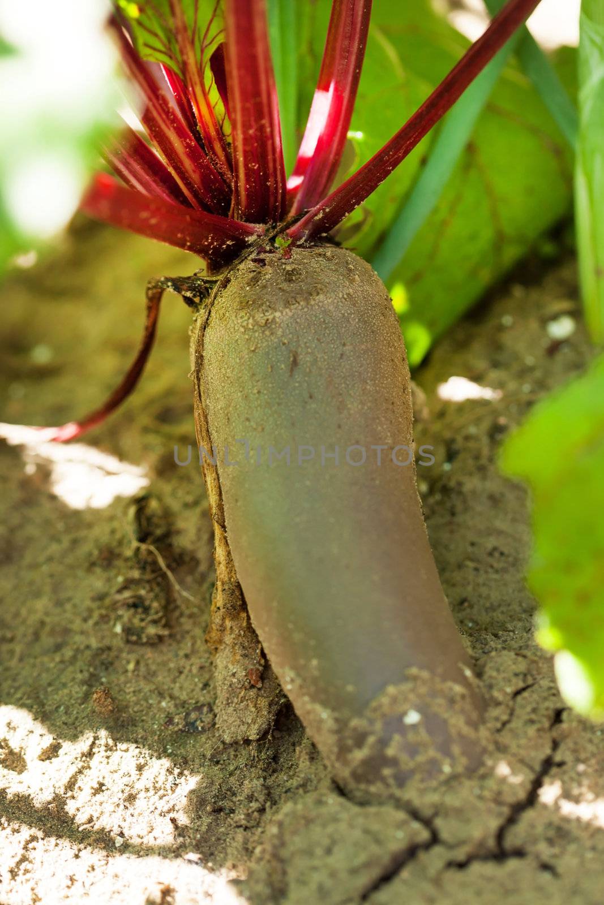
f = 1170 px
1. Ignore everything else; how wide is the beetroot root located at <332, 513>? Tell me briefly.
2.0 inches
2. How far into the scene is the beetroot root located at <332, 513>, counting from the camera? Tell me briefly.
About 11.2 inches.
